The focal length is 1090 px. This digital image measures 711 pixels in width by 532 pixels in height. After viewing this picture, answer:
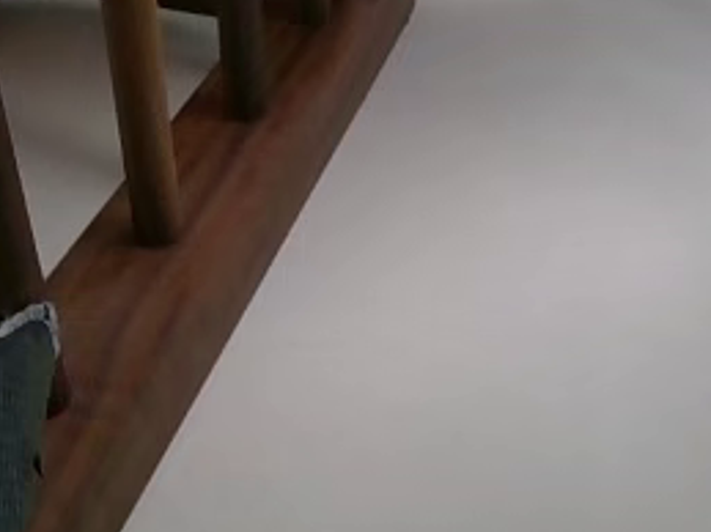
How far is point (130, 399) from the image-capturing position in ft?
0.515

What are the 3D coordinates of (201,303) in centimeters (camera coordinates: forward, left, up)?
(17.5, 2.5, -0.6)

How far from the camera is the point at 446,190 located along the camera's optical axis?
0.709 ft

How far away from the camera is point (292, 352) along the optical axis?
18.3 centimetres

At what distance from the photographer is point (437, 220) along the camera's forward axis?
20.9 centimetres

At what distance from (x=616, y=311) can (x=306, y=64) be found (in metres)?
0.080

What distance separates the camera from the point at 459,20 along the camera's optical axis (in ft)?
0.872

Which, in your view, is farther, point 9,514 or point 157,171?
point 157,171

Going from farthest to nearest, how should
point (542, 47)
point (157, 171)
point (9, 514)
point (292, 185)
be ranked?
point (542, 47) > point (292, 185) > point (157, 171) > point (9, 514)

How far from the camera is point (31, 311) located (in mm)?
99

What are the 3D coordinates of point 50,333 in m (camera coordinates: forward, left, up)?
(0.103, 0.029, -0.006)

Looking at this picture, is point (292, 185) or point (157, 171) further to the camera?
point (292, 185)

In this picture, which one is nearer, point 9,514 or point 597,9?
point 9,514

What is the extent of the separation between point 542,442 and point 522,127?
0.280 feet

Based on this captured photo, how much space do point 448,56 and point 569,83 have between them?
2.9 centimetres

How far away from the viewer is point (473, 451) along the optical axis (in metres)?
0.169

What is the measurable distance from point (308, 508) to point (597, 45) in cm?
14.7

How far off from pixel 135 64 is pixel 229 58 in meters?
0.044

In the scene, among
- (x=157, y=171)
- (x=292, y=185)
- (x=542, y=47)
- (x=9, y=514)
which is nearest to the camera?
(x=9, y=514)

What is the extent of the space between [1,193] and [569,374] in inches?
3.84

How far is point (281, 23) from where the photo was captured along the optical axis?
231mm

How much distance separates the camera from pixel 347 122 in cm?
23.1

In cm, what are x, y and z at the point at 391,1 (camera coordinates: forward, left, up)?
(25.0, -0.8, 6.1)
